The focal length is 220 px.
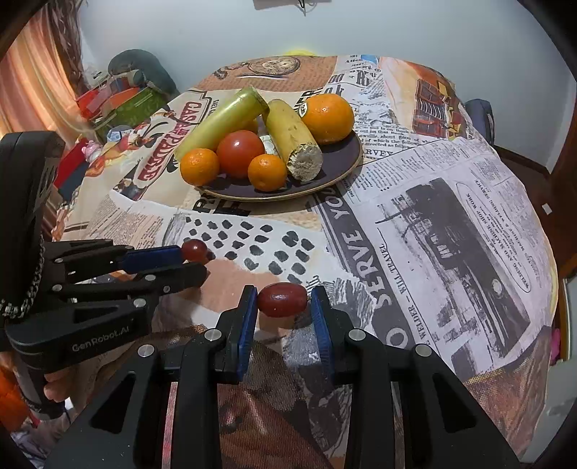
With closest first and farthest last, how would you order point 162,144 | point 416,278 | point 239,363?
point 239,363 → point 416,278 → point 162,144

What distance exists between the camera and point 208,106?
397mm

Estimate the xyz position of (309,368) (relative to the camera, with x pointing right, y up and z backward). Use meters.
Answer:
(0.017, -0.079, -0.120)

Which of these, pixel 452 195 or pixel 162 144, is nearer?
pixel 452 195

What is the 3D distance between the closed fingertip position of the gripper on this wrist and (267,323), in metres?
0.02

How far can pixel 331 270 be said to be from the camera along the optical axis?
0.511ft

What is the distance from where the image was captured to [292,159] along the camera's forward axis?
0.588 ft

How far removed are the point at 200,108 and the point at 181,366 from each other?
489mm

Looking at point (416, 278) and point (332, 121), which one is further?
point (332, 121)

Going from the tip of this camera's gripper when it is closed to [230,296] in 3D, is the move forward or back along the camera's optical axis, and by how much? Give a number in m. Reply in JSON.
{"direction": "forward", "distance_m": 0.021}

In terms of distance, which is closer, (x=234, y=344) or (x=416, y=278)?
(x=234, y=344)

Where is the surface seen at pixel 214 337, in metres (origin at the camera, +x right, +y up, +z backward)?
(-0.026, -0.038, -0.077)

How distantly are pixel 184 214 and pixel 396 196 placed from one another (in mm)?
211

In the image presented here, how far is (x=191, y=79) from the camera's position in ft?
3.75

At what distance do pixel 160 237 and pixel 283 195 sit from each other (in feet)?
0.42

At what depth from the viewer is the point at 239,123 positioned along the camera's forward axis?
0.20 m

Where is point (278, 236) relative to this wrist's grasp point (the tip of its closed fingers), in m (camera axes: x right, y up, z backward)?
(-0.004, 0.038, -0.045)

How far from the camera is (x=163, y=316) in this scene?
0.475ft

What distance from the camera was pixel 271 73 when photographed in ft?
1.38

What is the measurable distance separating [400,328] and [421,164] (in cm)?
17.5

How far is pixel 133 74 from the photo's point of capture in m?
0.92

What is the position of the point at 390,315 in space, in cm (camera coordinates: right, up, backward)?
(7.2, -5.1, -13.0)

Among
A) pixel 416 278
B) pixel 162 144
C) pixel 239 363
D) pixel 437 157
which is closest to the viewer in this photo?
pixel 239 363

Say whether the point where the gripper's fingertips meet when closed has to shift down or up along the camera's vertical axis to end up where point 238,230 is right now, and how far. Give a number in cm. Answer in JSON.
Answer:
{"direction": "up", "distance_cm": 4.4}

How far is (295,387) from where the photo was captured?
114mm

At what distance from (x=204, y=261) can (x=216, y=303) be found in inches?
1.50

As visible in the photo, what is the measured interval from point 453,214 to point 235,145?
0.21 metres
